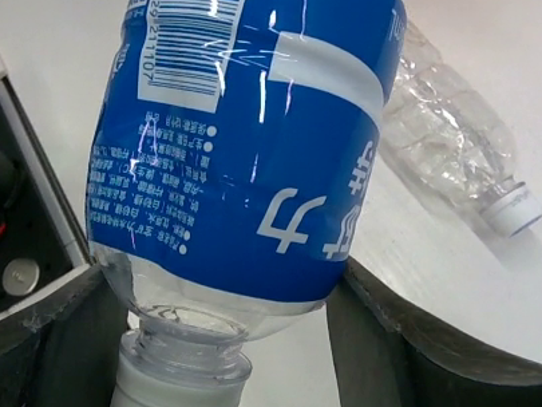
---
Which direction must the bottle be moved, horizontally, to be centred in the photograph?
Left.
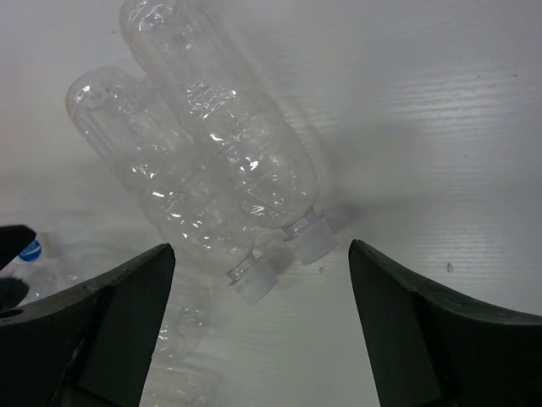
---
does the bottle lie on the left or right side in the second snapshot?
Left.
